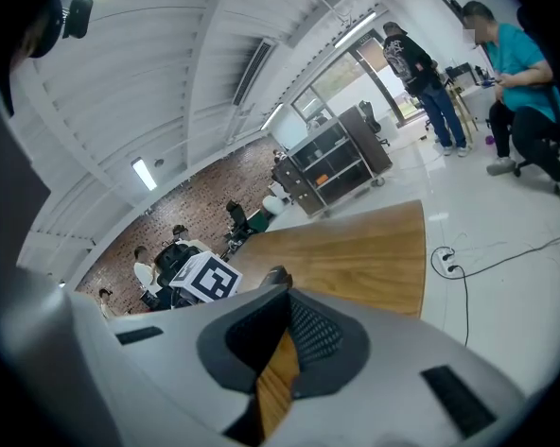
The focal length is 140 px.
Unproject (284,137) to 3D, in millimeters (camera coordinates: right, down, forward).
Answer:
(128, -2873, 4287)

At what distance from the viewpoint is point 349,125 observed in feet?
4.077

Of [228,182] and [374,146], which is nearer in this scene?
[374,146]

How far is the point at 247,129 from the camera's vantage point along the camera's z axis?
373.1cm

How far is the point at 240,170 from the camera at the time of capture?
3.918 meters

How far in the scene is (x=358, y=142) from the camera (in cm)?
130.5

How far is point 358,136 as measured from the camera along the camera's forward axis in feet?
4.179

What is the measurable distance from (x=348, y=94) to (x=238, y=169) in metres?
3.609

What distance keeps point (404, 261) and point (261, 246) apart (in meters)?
0.575

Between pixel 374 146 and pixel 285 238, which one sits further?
pixel 374 146

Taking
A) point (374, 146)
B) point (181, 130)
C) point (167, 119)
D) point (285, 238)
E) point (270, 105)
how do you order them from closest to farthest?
point (285, 238) < point (374, 146) < point (167, 119) < point (181, 130) < point (270, 105)

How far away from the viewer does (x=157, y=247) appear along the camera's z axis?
2.589m

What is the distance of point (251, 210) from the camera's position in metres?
3.942

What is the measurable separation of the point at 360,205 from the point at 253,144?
4.003 m

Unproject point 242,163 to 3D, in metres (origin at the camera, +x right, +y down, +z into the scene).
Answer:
(-1.122, -1.792, 3.964)

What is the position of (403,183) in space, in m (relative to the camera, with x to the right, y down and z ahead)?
(1.375, -0.428, 1.245)

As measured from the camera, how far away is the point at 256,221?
132.04 inches

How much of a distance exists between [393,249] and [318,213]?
165.4cm

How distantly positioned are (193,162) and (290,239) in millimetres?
3740

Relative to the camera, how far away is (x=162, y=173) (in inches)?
104.10

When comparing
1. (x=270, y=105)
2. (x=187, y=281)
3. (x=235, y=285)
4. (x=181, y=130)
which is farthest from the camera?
(x=270, y=105)

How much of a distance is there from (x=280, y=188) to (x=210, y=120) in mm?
2516

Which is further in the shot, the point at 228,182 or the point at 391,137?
the point at 228,182
